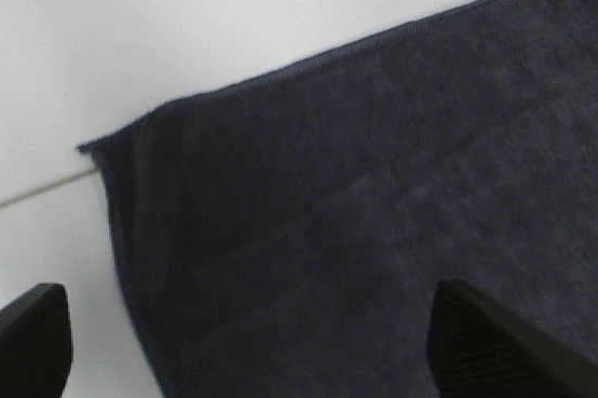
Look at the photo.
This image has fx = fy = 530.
The distance from the fingertips to the whole towel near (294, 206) is 136 mm.
